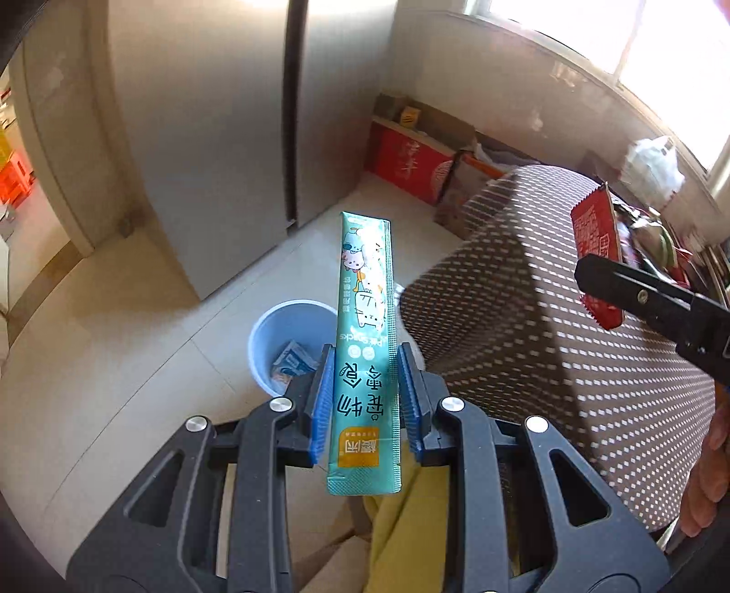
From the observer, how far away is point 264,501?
0.137 feet

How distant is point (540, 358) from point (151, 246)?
1312 millimetres

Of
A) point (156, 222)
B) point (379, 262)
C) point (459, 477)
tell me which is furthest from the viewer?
point (156, 222)

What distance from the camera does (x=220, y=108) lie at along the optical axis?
484 mm

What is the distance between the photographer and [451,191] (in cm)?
113.9

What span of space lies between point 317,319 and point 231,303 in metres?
0.395

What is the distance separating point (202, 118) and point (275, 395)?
2.018ft

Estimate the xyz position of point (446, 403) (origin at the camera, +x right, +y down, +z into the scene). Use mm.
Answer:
(24, 36, 76)

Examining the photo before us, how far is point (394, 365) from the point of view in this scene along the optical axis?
0.385ft

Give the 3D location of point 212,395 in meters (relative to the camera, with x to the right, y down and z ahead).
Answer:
(-0.456, 0.339, 0.696)

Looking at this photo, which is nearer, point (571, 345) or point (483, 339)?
point (571, 345)

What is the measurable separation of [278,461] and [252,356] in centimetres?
54.2

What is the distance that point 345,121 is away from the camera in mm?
907

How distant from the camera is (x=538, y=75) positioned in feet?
2.582

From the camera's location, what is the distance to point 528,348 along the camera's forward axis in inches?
7.08

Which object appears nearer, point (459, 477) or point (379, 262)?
point (459, 477)

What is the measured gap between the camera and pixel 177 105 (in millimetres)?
391

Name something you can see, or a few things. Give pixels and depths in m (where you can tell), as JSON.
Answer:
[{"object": "red wrapper", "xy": [595, 242], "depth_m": 0.100}, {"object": "yellow cushion", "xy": [410, 525]}, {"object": "long teal snack wrapper", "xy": [365, 347], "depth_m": 0.119}, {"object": "light blue trash bin", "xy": [267, 338], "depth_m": 0.649}]
